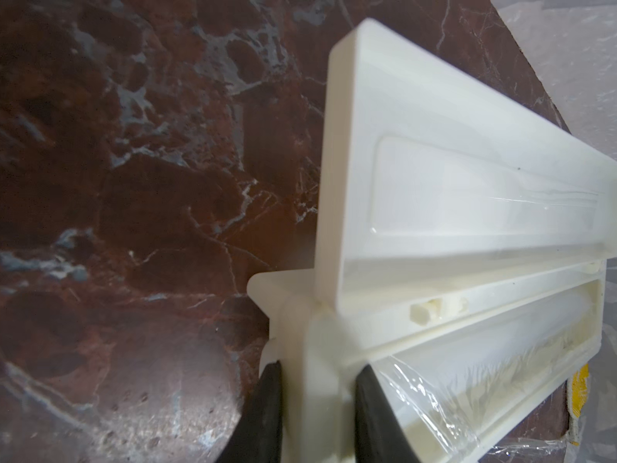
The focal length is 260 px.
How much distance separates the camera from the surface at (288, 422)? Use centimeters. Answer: It's 7.4 centimeters away.
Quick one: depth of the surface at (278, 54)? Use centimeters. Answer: 14.2 centimeters from the camera.
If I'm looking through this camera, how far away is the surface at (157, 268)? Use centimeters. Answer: 12.4 centimeters from the camera.
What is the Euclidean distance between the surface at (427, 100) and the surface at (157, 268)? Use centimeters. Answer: 12.8 centimeters or so.
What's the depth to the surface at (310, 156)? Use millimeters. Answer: The surface at (310, 156) sits about 157 millimeters away.
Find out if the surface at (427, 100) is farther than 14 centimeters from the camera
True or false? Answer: false
